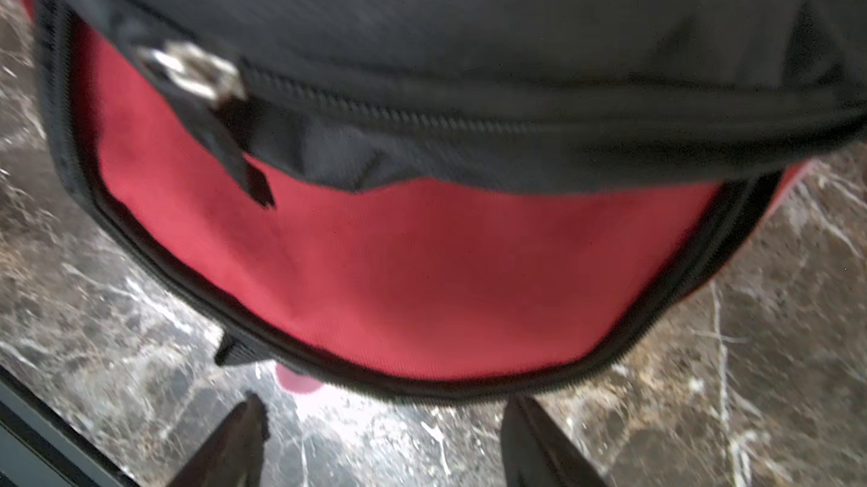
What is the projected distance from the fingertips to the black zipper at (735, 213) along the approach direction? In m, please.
About 0.085 m, forward only.
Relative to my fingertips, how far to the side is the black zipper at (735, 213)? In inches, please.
About 5.7 in to the right, I think.
